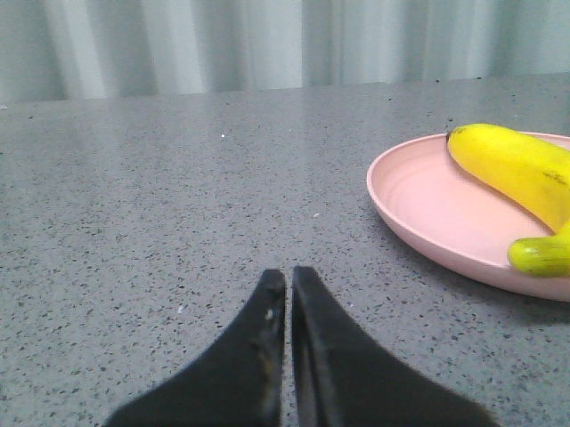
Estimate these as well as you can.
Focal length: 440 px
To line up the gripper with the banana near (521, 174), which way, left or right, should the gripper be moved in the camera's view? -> Right.
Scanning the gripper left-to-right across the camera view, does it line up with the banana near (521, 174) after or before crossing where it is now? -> After.
